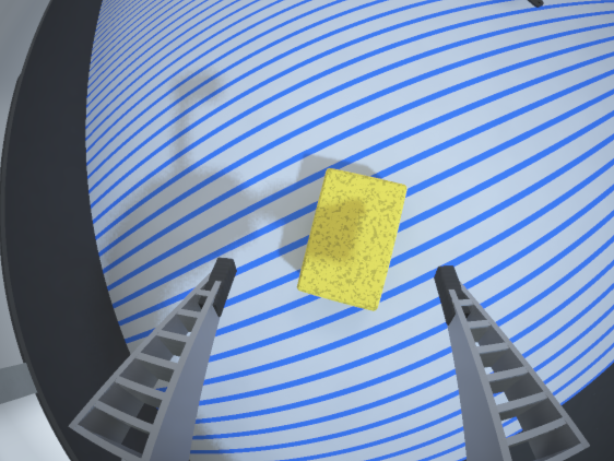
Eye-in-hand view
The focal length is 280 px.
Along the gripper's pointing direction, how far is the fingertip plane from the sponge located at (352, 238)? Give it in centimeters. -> The sponge located at (352, 238) is 5.7 cm ahead.
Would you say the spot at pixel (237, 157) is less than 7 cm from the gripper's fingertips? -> no
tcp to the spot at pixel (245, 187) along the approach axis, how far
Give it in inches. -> About 4.8 in, forward only.
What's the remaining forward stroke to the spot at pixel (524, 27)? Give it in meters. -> Close to 0.218 m.
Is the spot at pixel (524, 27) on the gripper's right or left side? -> From what I can see, right.
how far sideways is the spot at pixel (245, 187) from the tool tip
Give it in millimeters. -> Estimate: 81 mm left.
